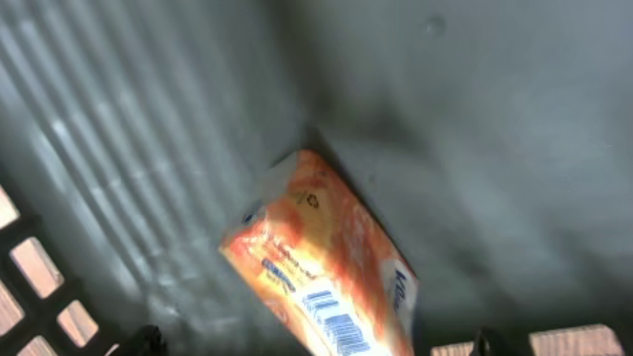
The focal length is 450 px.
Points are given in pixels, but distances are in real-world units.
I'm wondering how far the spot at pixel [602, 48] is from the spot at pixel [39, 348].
23.3 cm
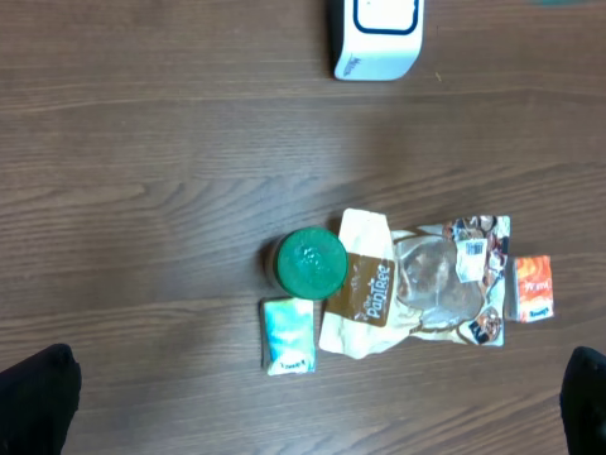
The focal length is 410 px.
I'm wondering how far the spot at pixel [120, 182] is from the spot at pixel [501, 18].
52.5 cm
